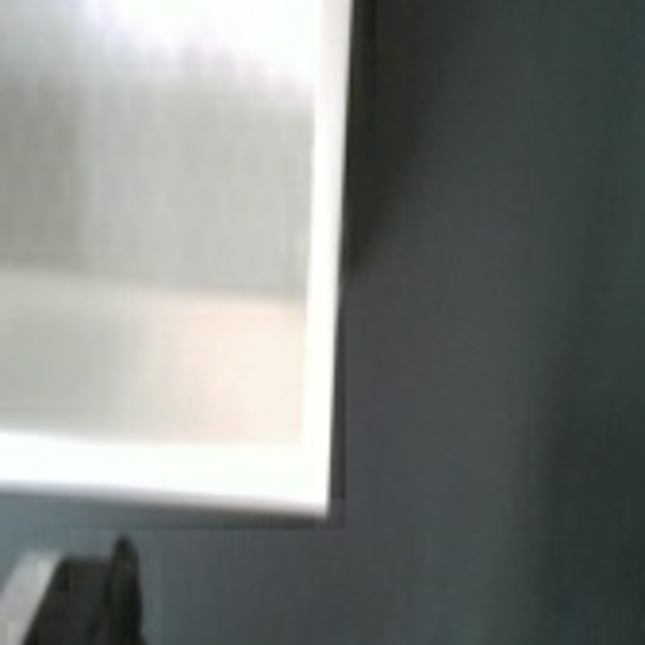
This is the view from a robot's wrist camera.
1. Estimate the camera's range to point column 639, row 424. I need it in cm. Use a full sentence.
The camera sees point column 639, row 424 at a depth of 15.2 cm.
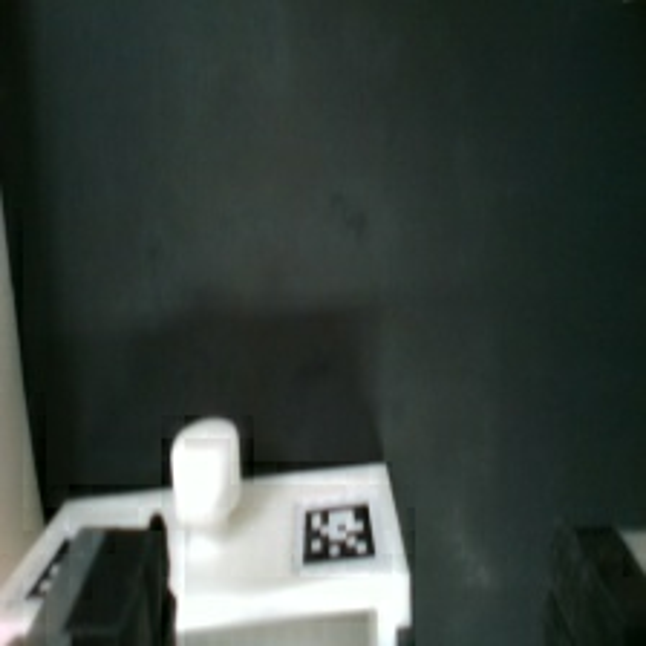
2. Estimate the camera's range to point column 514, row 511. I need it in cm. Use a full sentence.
The camera sees point column 514, row 511 at a depth of 16.4 cm.
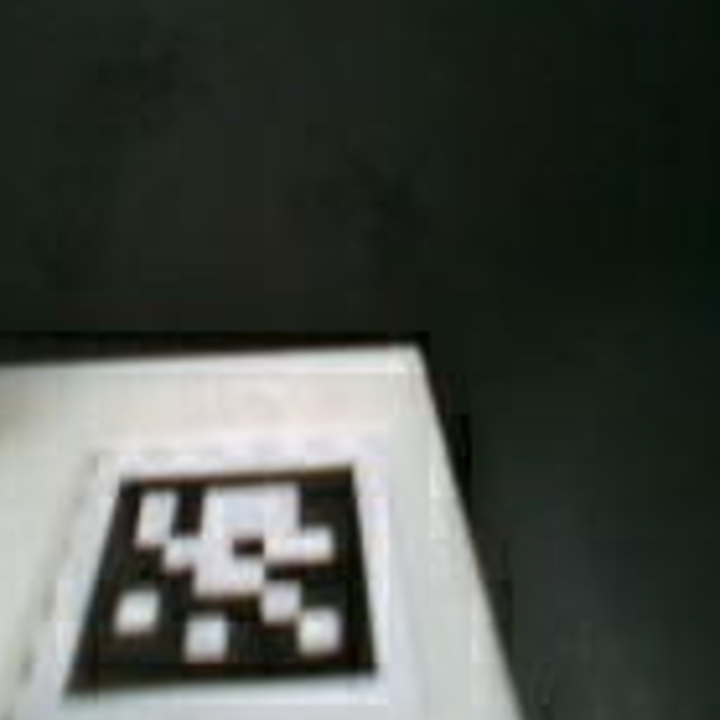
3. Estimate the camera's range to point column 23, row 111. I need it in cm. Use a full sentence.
The camera sees point column 23, row 111 at a depth of 8.9 cm.
